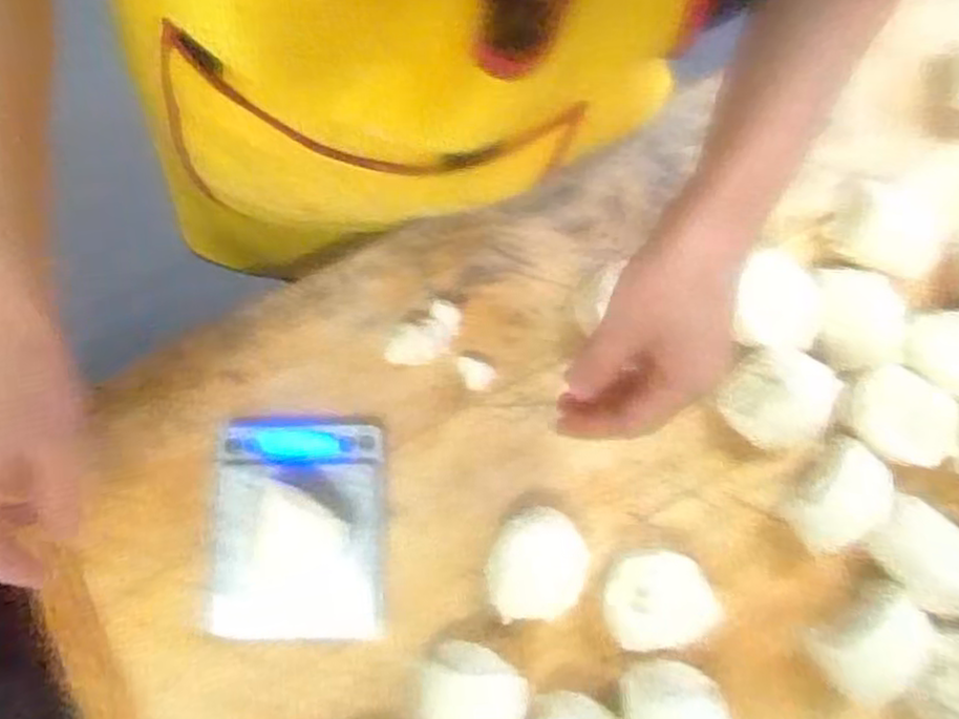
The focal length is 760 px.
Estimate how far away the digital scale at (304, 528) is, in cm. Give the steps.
Edge pixels: (293, 416), (293, 642)
Real size ≈ 14.0 cm
Size in pixels = 642 - 416 = 226 px
Distance from the camera = focal length · real size / size in pixels = 760 · 14.0 / 226 = 47.1 cm
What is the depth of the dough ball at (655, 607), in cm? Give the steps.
Edge pixels: (602, 602), (721, 603)
Real size ≈ 7.1 cm
Size in pixels = √((721 - 602)² + (603 - 602)²) = 119 px
Distance from the camera = focal length · real size / size in pixels = 760 · 7.1 / 119 = 45.3 cm
